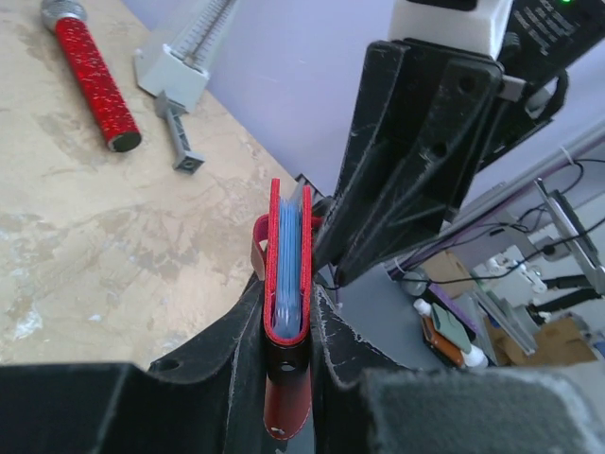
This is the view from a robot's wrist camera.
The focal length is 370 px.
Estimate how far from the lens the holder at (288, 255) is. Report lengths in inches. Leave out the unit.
5.2
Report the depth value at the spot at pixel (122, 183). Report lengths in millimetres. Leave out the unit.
419
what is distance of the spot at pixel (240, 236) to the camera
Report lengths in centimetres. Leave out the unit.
52.7
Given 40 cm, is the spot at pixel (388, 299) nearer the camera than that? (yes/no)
no
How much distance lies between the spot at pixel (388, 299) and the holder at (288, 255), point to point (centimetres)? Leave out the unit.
66.5
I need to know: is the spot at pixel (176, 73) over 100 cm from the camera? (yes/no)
no
